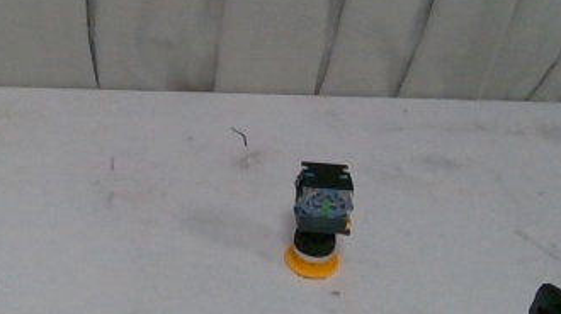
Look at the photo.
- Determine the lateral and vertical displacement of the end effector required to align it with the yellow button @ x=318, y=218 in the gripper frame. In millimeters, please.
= 81 to the right, 203 down
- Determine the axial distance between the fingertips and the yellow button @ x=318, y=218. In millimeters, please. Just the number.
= 284
